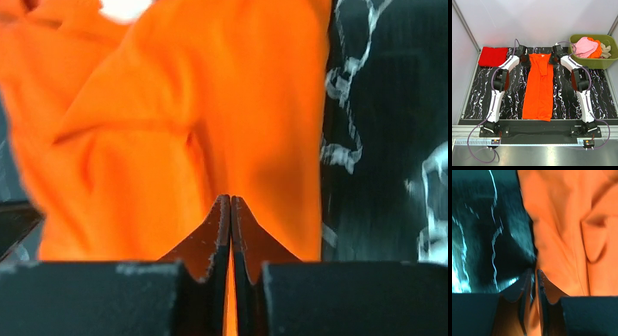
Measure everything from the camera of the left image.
| forward reach from the jaw tips to the small white neck label @ (127,4) | 8.4 cm |
| the small white neck label @ (127,4) L/R of the jaws | left |
